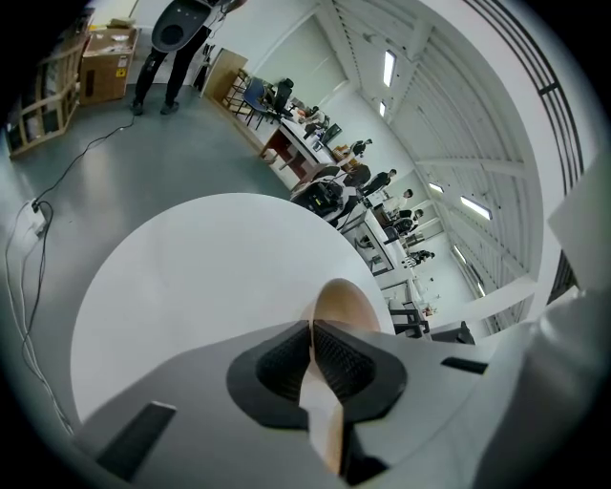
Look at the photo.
Point (299, 271) — depth?
Answer: 0.191 m
What's the 3D distance point (179, 194) to point (299, 271)?
Answer: 0.960 m
camera to point (379, 251) distance pls
Answer: 1.468 m
